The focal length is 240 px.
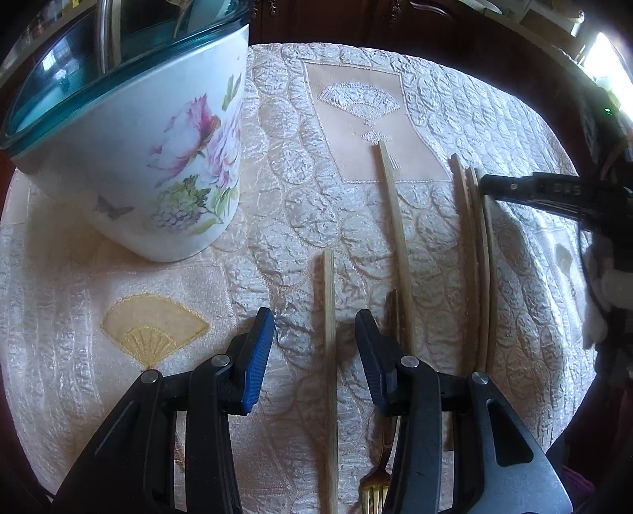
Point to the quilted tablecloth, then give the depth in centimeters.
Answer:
(301,206), 14.5 centimeters

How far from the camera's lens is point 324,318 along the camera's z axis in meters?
0.121

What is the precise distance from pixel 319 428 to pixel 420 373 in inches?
2.36

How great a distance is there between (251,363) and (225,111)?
0.302ft

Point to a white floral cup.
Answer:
[158, 158]

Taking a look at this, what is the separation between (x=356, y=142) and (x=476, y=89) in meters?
0.232

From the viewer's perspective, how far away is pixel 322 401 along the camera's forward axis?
104mm

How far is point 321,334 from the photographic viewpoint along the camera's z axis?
11.8 centimetres

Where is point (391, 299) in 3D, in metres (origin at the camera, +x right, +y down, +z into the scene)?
(0.044, 0.022, 0.129)

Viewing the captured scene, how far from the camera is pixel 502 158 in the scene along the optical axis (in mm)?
210

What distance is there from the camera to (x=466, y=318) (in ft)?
0.427

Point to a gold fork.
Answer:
(376,490)

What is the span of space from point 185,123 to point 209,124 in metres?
0.011

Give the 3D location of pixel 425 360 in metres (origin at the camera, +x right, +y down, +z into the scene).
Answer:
(0.062, 0.055, 0.116)

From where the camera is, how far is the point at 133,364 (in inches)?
3.83

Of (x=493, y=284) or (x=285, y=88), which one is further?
(x=285, y=88)

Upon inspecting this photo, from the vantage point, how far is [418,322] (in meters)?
0.125

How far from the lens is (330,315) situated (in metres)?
0.122

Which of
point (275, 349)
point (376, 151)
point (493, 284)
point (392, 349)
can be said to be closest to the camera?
point (392, 349)

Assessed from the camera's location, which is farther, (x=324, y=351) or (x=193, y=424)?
(x=324, y=351)
